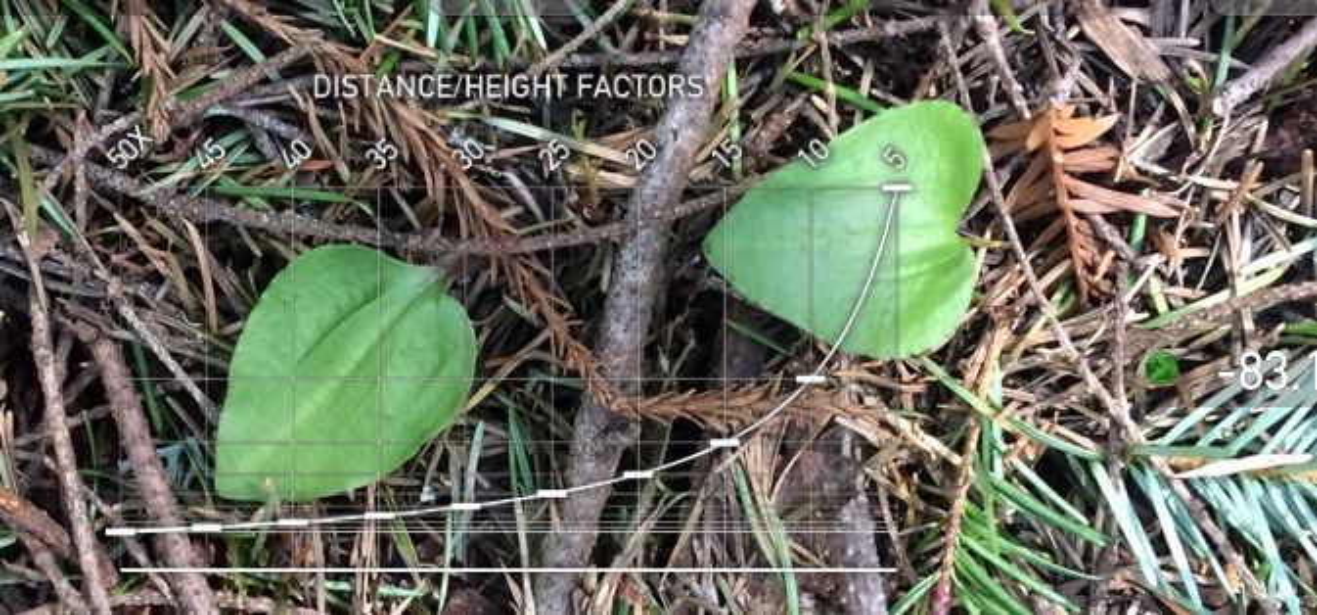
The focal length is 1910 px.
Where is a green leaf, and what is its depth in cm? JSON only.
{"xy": [846, 226], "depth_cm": 41.1}
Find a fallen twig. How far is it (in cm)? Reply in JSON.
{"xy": [370, 234], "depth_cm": 41.6}
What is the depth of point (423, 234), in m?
0.416
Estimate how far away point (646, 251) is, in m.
0.411
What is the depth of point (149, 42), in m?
0.410
